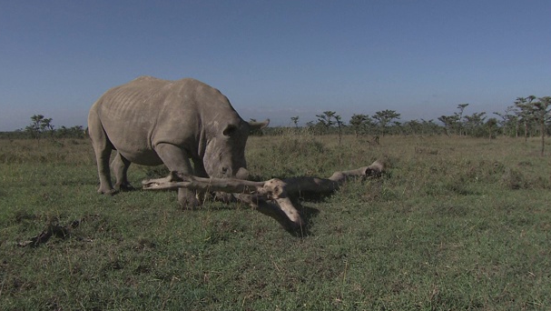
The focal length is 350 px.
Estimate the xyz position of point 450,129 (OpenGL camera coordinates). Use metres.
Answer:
(21.50, 3.17, -43.36)

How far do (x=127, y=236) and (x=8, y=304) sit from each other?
1625 millimetres

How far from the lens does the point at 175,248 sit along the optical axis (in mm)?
4136

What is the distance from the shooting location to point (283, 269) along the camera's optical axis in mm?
3643

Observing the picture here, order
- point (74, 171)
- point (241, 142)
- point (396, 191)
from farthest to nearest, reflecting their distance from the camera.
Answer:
point (74, 171) → point (396, 191) → point (241, 142)

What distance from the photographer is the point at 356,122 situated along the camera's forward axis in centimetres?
2887

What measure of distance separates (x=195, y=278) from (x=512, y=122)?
4634 centimetres

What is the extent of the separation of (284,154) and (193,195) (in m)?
6.37

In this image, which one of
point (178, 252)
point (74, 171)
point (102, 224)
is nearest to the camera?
point (178, 252)

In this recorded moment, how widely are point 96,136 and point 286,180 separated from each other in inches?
165

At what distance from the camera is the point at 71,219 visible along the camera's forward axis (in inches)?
199

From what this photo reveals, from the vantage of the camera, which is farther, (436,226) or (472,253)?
(436,226)

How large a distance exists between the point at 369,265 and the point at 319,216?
1.78 m

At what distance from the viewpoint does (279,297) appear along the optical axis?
10.3 feet

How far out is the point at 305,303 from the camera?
9.94 ft

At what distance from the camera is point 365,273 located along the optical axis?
3613 millimetres

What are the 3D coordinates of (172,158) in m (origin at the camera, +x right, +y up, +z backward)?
(-1.67, -0.05, -5.70)

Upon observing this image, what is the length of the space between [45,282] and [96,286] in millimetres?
512

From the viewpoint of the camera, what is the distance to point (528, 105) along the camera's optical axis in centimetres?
1961

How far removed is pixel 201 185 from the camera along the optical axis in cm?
447

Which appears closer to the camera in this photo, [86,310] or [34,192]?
[86,310]

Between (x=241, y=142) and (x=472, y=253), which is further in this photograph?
(x=241, y=142)

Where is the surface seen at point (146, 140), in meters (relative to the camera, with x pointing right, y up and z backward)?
(-2.35, 0.27, -6.36)
